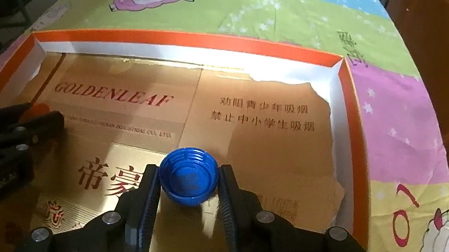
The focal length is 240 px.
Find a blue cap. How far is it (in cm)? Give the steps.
Location: (188, 176)
Endpoints: (188, 147), (188, 206)
Span in the image = 206 - 147 = 59 px
True span: about 3.0 cm
Depth = focal length * true span / span in the image = 240 * 3.0 / 59 = 12.2 cm
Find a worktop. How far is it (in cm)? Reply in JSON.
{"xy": [273, 14], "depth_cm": 24.7}
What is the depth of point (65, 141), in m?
0.162
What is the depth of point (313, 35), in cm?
22.4
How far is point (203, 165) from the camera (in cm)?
12.1
